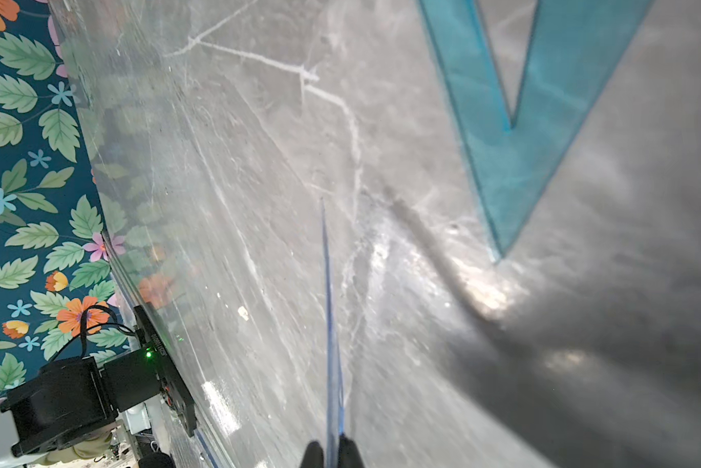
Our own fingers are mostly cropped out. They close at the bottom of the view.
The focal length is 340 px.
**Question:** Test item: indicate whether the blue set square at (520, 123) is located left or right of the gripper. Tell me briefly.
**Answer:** That's right.

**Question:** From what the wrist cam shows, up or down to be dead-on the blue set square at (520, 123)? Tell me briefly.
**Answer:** Go up.

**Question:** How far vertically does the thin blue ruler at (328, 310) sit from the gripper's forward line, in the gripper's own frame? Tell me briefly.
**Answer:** Estimate: 0.009 meters up.

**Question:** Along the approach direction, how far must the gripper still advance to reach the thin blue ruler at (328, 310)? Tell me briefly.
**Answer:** 0.055 meters more.

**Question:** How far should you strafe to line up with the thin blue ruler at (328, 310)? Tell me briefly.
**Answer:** My estimate is 0.003 meters to the right.

